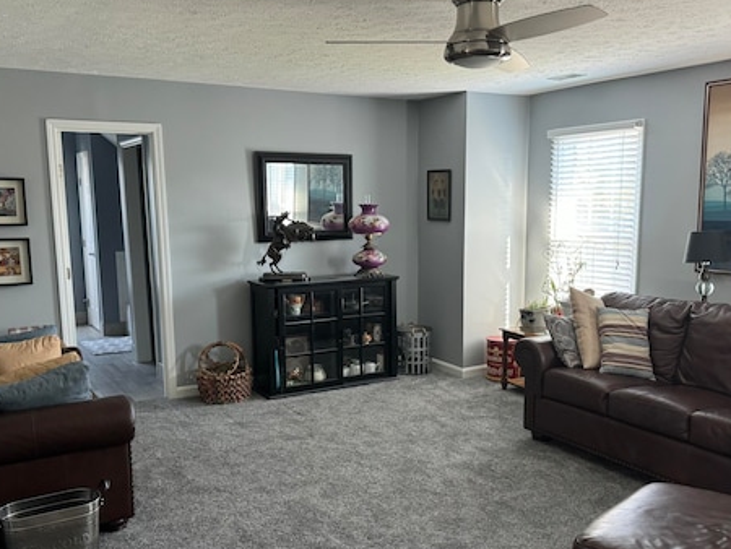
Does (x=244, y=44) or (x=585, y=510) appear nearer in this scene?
(x=585, y=510)

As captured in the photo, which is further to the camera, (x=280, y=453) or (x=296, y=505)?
(x=280, y=453)

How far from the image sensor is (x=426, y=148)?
6498 mm

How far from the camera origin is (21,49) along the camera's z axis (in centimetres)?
437

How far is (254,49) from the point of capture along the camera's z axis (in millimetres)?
4317

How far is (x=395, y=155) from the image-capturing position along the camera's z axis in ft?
21.5

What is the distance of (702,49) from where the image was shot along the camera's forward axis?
4.31 m

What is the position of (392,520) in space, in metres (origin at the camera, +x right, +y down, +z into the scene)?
(0.13, 1.22, 3.40)

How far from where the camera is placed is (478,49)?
3.03 metres

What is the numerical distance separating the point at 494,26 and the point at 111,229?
6335 mm

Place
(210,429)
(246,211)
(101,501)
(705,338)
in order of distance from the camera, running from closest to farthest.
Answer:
(101,501) < (705,338) < (210,429) < (246,211)

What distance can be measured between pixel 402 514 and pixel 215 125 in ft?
11.7

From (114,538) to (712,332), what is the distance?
3.42 m

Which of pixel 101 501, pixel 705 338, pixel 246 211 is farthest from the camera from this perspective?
pixel 246 211

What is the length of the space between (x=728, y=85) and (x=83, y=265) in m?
7.56

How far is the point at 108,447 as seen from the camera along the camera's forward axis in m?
3.25

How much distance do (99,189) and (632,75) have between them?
584 centimetres

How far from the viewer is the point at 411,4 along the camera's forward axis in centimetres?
329

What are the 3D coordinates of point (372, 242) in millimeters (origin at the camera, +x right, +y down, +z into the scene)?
(69, -281, 6345)

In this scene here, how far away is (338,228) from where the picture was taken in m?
6.30

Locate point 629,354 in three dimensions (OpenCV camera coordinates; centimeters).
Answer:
(162, 49, 422)

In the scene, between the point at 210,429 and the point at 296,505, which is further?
the point at 210,429

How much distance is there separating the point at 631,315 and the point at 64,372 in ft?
10.7
